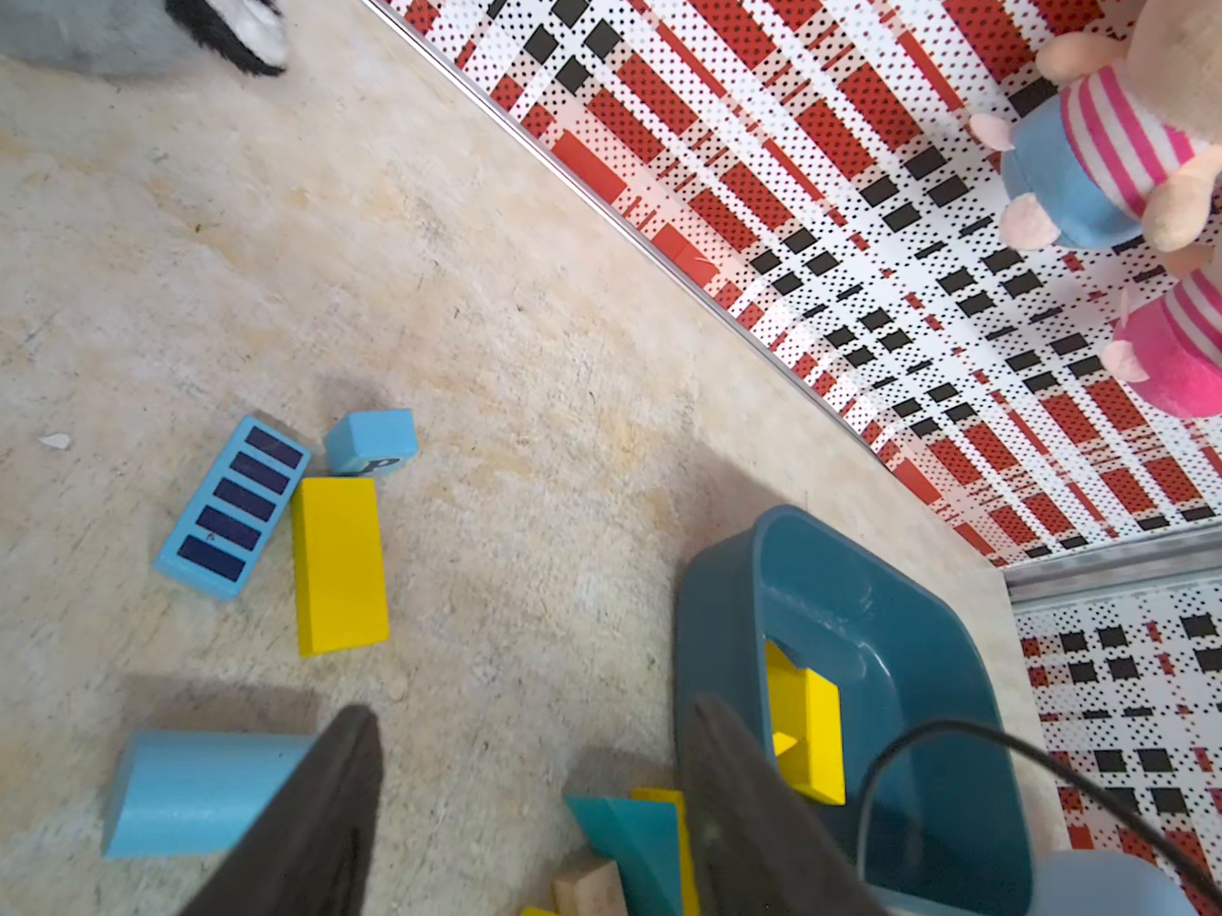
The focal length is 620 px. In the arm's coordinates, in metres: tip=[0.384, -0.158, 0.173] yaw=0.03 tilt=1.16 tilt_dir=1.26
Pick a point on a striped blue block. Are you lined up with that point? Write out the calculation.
Striped blue block: pixel (232, 508)
Where the gripper would land if lowered vertically: (255, 769)
Gap right in the picture ≈ -0.023 m
Gap up in the picture ≈ 0.076 m
Picture right, in the arm's axes = (cos(yaw), sin(yaw)) = (cos(0.03), sin(0.03)) = (1.000, 0.030)
Picture up, in the arm's axes = (-sin(yaw), cos(yaw)) = (-0.030, 1.000)
Move = gap right · picture right + gap up · picture up = -0.023 · (1.000, 0.030) + 0.076 · (-0.030, 1.000) = (-0.025, 0.075) m
Goal = tip + move = (0.384, -0.158) + (-0.025, 0.075) = (0.359, -0.083) m
Distance to move = √((-0.025)² + 0.075²) = 0.079 m
Lined up (within 0.02 m)? 0.079 ≥ 0.02, so no
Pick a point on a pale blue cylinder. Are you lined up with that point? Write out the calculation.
Pale blue cylinder: pixel (198, 793)
Where the gripper would land if lowered vertically: (255, 769)
Gap right in the picture ≈ -0.015 m
Gap up in the picture ≈ -0.006 m
Picture right, in the arm's axes = (cos(yaw), sin(yaw)) = (cos(0.03), sin(0.03)) = (1.000, 0.030)
Picture up, in the arm's axes = (-sin(yaw), cos(yaw)) = (-0.030, 1.000)
Move = gap right · picture right + gap up · picture up = -0.015 · (1.000, 0.030) + (-0.006) · (-0.030, 1.000) = (-0.015, -0.006) m
Goal = tip + move = (0.384, -0.158) + (-0.015, -0.006) = (0.369, -0.164) m
Distance to move = √((-0.015)² + (-0.006)²) = 0.016 m
Lined up (within 0.02 m)? 0.016 < 0.02, so yes
